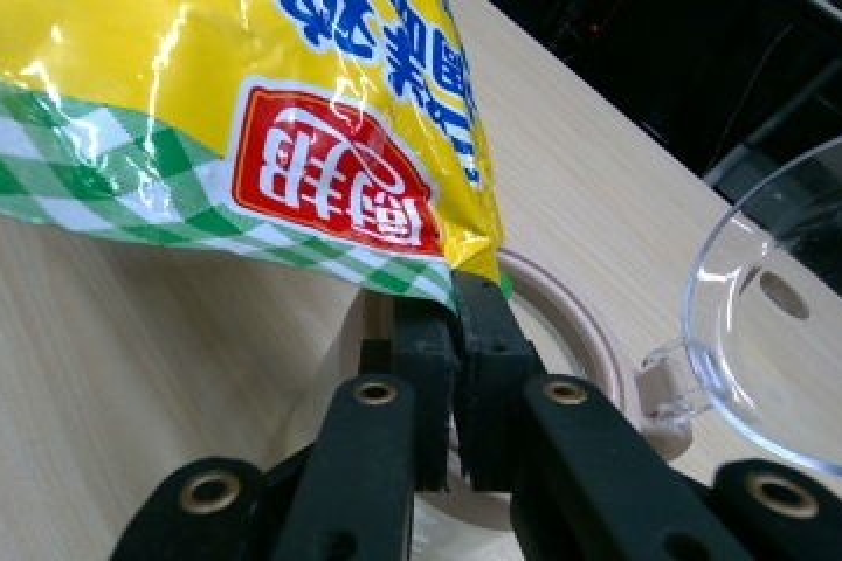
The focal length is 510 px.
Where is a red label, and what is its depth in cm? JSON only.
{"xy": [326, 176], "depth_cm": 8.2}
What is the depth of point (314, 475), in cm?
5.7
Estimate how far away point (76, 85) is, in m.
0.061
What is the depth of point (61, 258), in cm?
19.8
